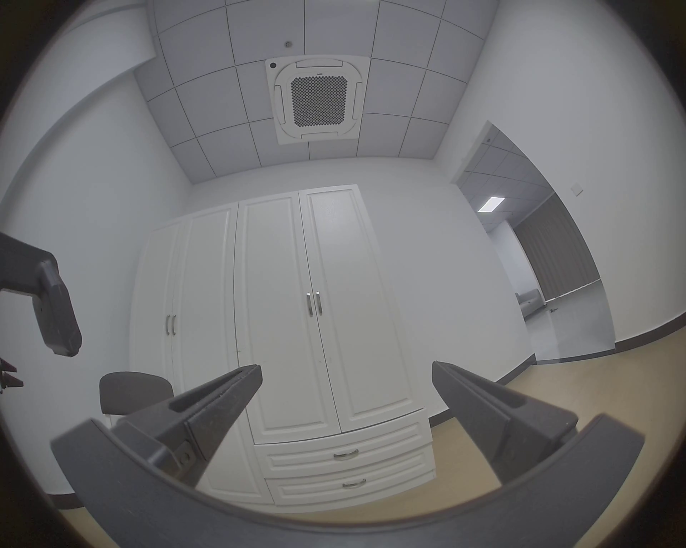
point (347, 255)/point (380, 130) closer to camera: point (347, 255)
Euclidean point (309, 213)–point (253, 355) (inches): 32.3
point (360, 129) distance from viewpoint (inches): 71.9
